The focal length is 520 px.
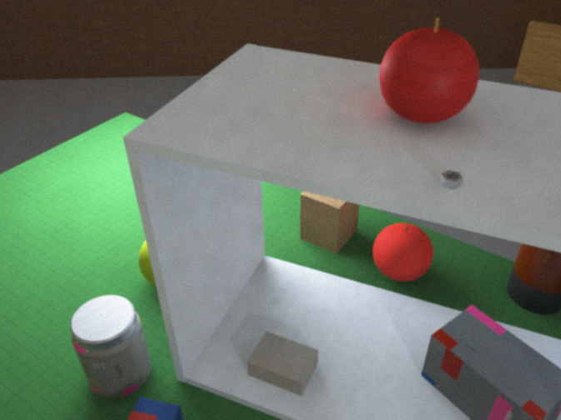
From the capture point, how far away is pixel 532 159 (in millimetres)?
382

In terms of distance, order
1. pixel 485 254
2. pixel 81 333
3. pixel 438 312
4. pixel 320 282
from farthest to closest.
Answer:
pixel 485 254 > pixel 320 282 > pixel 438 312 > pixel 81 333

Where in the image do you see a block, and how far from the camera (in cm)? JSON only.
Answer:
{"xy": [283, 362], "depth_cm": 58.3}

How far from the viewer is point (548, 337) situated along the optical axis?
635 millimetres

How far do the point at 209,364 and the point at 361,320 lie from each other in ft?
0.640

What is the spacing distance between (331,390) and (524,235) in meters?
0.335

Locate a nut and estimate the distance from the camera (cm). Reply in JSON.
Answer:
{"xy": [451, 179], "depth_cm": 35.1}

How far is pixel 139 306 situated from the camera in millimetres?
700

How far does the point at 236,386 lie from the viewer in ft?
1.935

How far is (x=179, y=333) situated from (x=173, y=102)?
0.249 metres

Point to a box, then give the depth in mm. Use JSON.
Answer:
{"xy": [327, 221], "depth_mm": 749}

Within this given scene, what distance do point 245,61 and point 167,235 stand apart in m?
0.194

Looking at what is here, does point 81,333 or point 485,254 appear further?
point 485,254

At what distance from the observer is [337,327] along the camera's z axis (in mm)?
654

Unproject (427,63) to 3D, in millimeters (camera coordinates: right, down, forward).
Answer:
(107, -107, 379)

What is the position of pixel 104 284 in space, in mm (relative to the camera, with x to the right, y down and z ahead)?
(-244, 104, 733)

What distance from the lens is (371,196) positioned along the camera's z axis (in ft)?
1.149

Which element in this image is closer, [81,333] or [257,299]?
[81,333]

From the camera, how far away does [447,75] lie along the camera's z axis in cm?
37.9

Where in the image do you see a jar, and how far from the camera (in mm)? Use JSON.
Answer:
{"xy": [111, 346], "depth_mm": 541}

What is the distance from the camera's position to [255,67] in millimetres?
523
